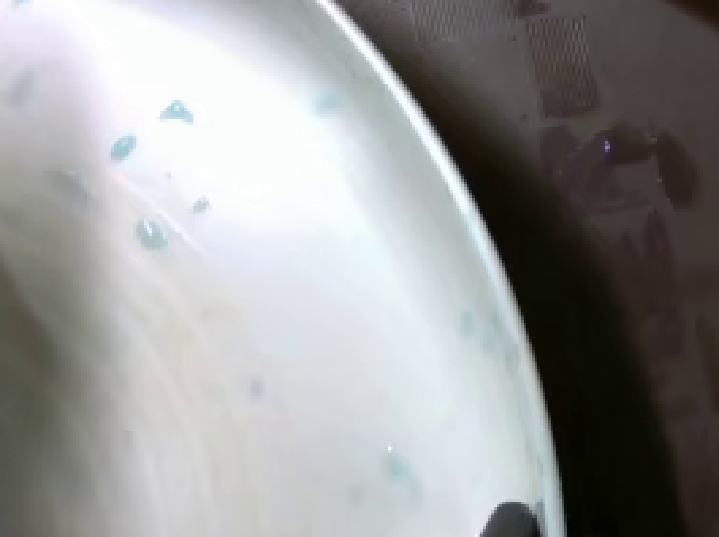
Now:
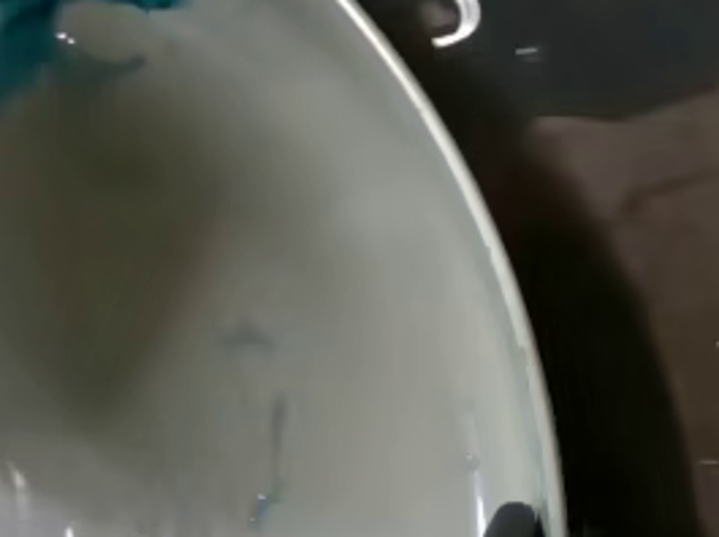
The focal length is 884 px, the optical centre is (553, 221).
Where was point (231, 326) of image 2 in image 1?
out of view
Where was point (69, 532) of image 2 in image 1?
out of view
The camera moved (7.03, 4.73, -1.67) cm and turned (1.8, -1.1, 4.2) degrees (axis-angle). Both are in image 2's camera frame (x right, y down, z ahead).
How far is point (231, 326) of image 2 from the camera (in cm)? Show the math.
Same point in image 1: out of view, so can't triangulate
Estimated depth ≈ 10.9 cm
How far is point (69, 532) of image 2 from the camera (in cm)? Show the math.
Same point in image 1: out of view, so can't triangulate
Estimated depth ≈ 11.2 cm
